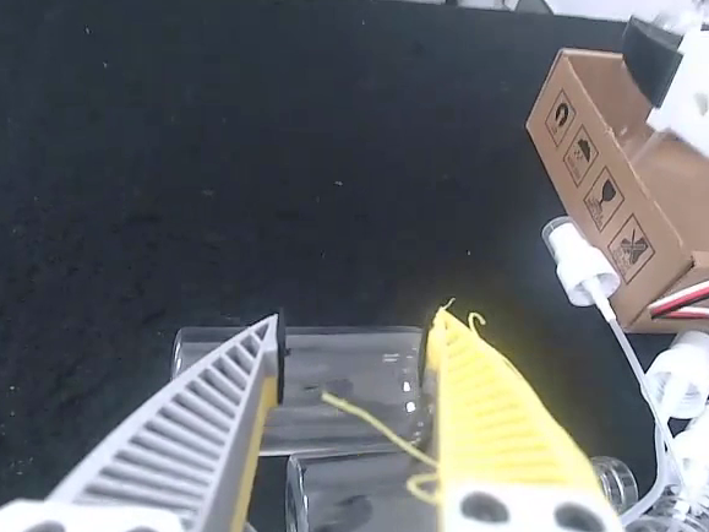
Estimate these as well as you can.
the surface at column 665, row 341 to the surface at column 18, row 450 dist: 0.267 m
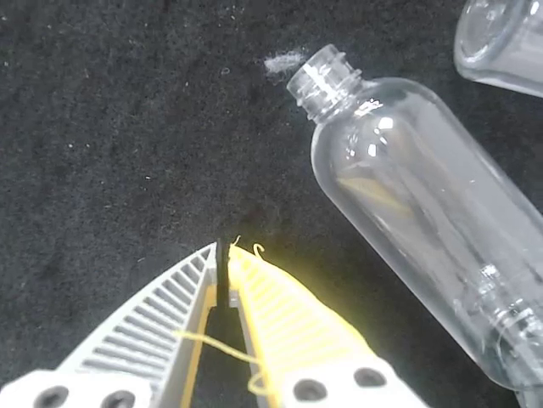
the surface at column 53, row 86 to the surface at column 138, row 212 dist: 0.058 m
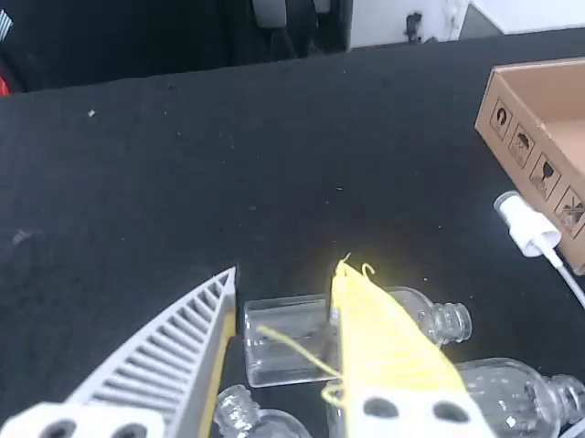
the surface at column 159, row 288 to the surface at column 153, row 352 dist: 0.181 m
